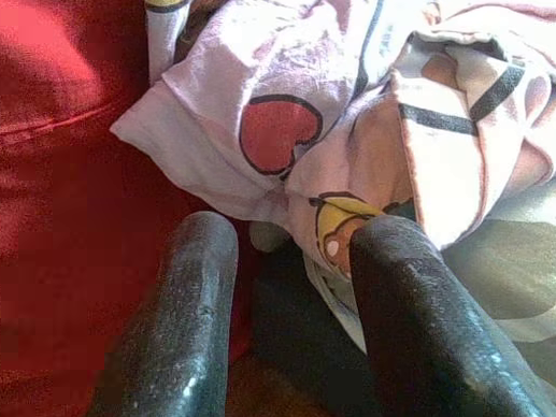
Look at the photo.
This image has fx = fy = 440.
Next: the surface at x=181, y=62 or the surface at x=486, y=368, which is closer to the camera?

surface at x=486, y=368

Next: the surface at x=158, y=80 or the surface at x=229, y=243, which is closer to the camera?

surface at x=229, y=243

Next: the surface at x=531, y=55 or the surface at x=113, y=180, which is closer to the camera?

surface at x=531, y=55

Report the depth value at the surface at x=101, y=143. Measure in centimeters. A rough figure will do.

30

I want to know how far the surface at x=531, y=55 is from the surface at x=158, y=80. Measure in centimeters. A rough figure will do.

23

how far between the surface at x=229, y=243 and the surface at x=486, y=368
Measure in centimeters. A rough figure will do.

5

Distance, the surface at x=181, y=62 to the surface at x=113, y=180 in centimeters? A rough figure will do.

10

